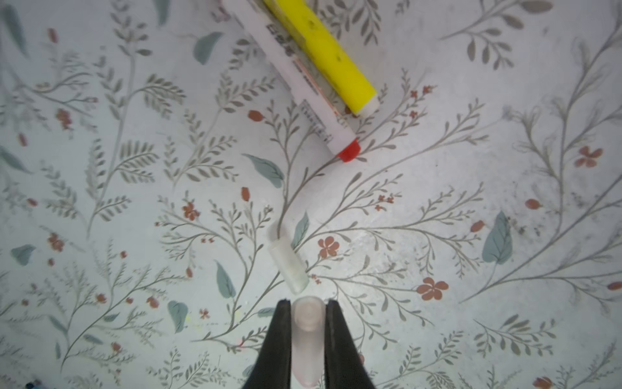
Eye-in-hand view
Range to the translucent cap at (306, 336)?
~0.071 meters
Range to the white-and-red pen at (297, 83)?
~0.116 meters
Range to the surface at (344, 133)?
~0.119 meters
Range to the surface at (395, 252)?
~0.147 meters
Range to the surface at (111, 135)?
~0.159 meters
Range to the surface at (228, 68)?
~0.135 meters
